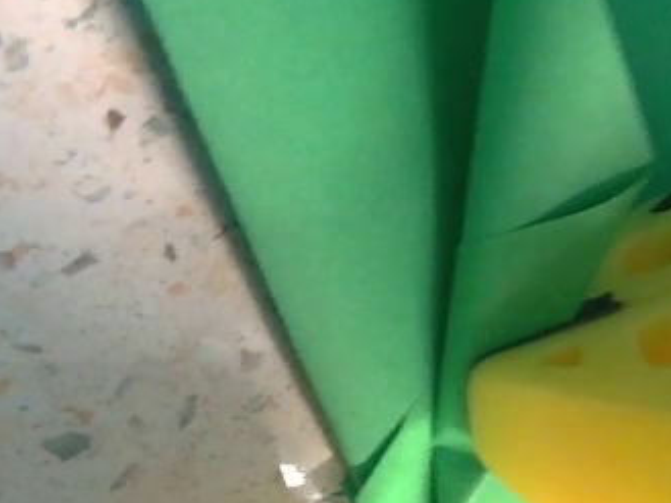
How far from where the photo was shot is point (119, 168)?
79 millimetres

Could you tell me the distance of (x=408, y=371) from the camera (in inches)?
3.96

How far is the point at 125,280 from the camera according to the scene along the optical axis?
81mm

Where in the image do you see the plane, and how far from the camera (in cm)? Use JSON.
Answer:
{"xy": [359, 98], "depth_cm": 8.9}

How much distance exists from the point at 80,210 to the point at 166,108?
13 mm

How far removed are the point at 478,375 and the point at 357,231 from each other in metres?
0.02

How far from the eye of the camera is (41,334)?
3.00 inches

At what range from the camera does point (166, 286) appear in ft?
0.28

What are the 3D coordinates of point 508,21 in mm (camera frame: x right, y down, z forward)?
(18, -24, 83)

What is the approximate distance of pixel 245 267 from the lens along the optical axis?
0.09m

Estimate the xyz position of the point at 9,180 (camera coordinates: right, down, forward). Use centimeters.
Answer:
(-2.9, -0.6, 7.3)

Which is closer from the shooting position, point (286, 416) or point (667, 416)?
point (667, 416)

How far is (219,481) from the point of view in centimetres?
9.0

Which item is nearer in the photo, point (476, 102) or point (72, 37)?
point (72, 37)

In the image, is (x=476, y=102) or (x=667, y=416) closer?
(x=667, y=416)

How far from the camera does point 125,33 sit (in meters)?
0.08

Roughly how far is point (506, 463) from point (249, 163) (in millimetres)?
49
